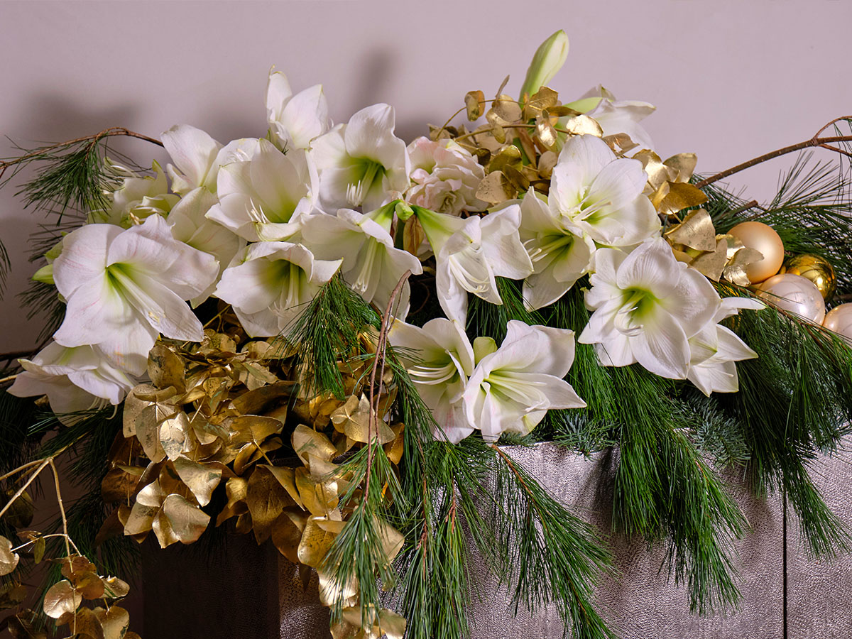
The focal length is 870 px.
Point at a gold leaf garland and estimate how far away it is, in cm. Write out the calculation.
Location: (238, 450)
Edges: (123, 424), (396, 463)
Apparent span = √((396 - 123)² + (463 - 424)²) = 276 px
Real span ≈ 27.7 cm
Depth = focal length × real span / apparent span = 870 × 27.7 / 276 = 87.3 cm
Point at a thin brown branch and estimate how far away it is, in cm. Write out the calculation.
Location: (372, 375)
Edges: (363, 497), (405, 272)
Apparent span = √((405 - 363)² + (497 - 272)²) = 229 px
Real span ≈ 22.0 cm
Depth = focal length × real span / apparent span = 870 × 22.0 / 229 = 83.6 cm
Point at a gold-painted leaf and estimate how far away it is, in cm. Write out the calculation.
Location: (265, 501)
Edges: (264, 541), (265, 466)
Apparent span = √((265 - 264)² + (541 - 466)²) = 75 px
Real span ≈ 7.5 cm
Depth = focal length × real span / apparent span = 870 × 7.5 / 75 = 87.0 cm
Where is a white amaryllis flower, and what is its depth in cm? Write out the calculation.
Location: (129, 289)
Edges: (67, 299), (218, 270)
Apparent span = √((218 - 67)² + (299 - 270)²) = 154 px
Real span ≈ 15.9 cm
Depth = focal length × real span / apparent span = 870 × 15.9 / 154 = 89.8 cm
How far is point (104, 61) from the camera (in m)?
1.235
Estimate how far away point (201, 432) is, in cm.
85.5
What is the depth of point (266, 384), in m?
0.912
